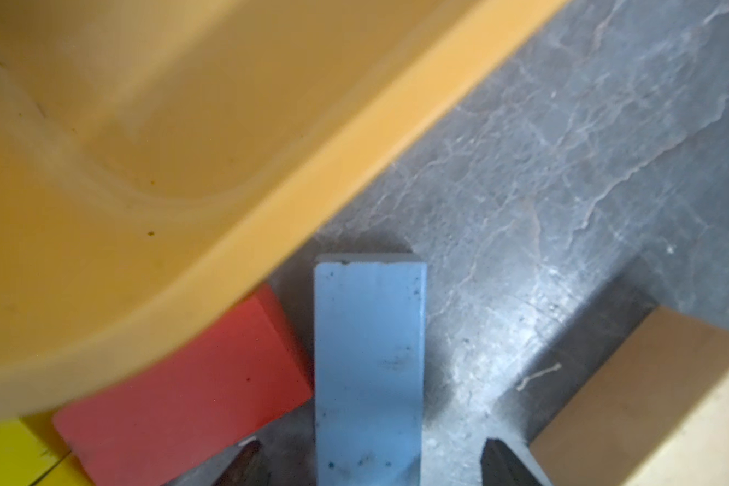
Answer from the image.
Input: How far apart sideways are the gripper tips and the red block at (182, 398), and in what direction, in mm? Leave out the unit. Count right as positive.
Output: -48
